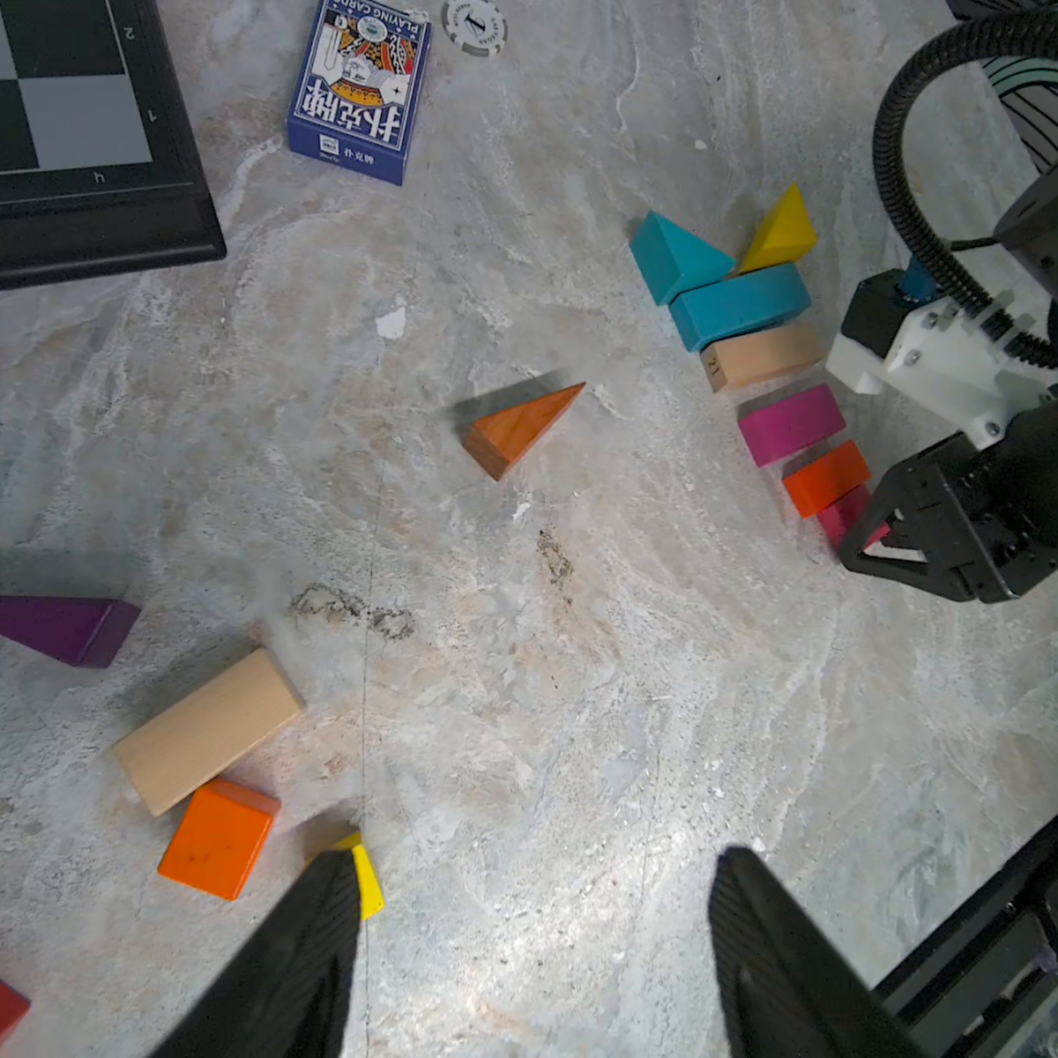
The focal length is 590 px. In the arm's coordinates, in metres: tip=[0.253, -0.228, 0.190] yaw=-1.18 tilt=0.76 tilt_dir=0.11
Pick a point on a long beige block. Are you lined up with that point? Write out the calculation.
Long beige block: pixel (207, 729)
Where the gripper would land if it went straight down: (426, 765)
Gap right in the image ≈ -0.084 m
Gap up in the image ≈ 0.016 m
Image right, in the arm's axes = (cos(yaw), sin(yaw)) = (cos(-1.18), sin(-1.18)) = (0.381, -0.925)
Image up, in the arm's axes = (-sin(yaw), cos(yaw)) = (0.925, 0.381)
Move = gap right * image right + gap up * image up = -0.084 * (0.381, -0.925) + 0.016 * (0.925, 0.381) = (-0.017, 0.084) m
Target = tip + move = (0.253, -0.228) + (-0.017, 0.084) = (0.236, -0.144) m
Distance to move = sqrt((-0.017)^2 + 0.084^2) = 0.086 m
Lined up (within 0.02 m)? 0.086 >= 0.02, so no
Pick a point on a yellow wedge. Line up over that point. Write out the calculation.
Yellow wedge: pixel (784, 229)
Where the gripper would land if it went straight down: (426, 765)
Gap right in the image ≈ 0.195 m
Gap up in the image ≈ 0.279 m
Image right, in the arm's axes = (cos(yaw), sin(yaw)) = (cos(-1.18), sin(-1.18)) = (0.381, -0.925)
Image up, in the arm's axes = (-sin(yaw), cos(yaw)) = (0.925, 0.381)
Move = gap right * image right + gap up * image up = 0.195 * (0.381, -0.925) + 0.279 * (0.925, 0.381) = (0.332, -0.074) m
Target = tip + move = (0.253, -0.228) + (0.332, -0.074) = (0.585, -0.302) m
Distance to move = sqrt(0.332^2 + (-0.074)^2) = 0.340 m
Lined up to begin with (within 0.02 m)? 0.340 >= 0.02, so no
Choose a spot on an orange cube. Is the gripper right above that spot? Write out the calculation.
Orange cube: pixel (219, 837)
Where the gripper would land if it went straight down: (426, 765)
Gap right in the image ≈ -0.076 m
Gap up in the image ≈ -0.019 m
Image right, in the arm's axes = (cos(yaw), sin(yaw)) = (cos(-1.18), sin(-1.18)) = (0.381, -0.925)
Image up, in the arm's axes = (-sin(yaw), cos(yaw)) = (0.925, 0.381)
Move = gap right * image right + gap up * image up = -0.076 * (0.381, -0.925) + (-0.019) * (0.925, 0.381) = (-0.047, 0.063) m
Target = tip + move = (0.253, -0.228) + (-0.047, 0.063) = (0.206, -0.165) m
Distance to move = sqrt((-0.047)^2 + 0.063^2) = 0.079 m
Lined up (within 0.02 m)? 0.079 >= 0.02, so no
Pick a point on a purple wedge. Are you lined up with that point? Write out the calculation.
Purple wedge: pixel (47, 623)
Where the gripper would land if it went straight down: (426, 765)
Gap right in the image ≈ -0.141 m
Gap up in the image ≈ 0.052 m
Image right, in the arm's axes = (cos(yaw), sin(yaw)) = (cos(-1.18), sin(-1.18)) = (0.381, -0.925)
Image up, in the arm's axes = (-sin(yaw), cos(yaw)) = (0.925, 0.381)
Move = gap right * image right + gap up * image up = -0.141 * (0.381, -0.925) + 0.052 * (0.925, 0.381) = (-0.006, 0.150) m
Target = tip + move = (0.253, -0.228) + (-0.006, 0.150) = (0.247, -0.078) m
Distance to move = sqrt((-0.006)^2 + 0.150^2) = 0.150 m
Lined up (within 0.02 m)? 0.150 >= 0.02, so no
